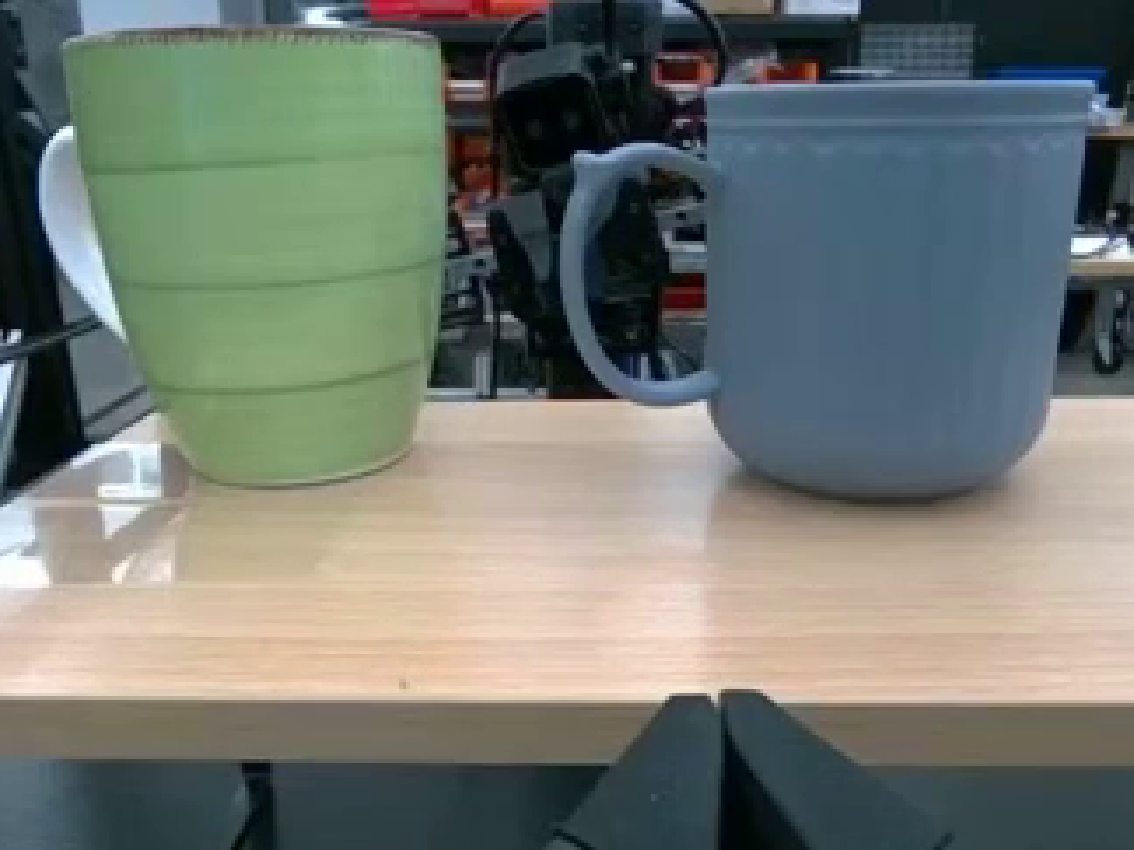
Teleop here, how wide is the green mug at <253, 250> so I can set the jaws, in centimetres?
8.1 centimetres
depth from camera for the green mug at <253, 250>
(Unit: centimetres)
25.9 centimetres
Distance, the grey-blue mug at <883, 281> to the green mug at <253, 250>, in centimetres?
14.1 centimetres
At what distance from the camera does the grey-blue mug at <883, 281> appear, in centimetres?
24.0 centimetres
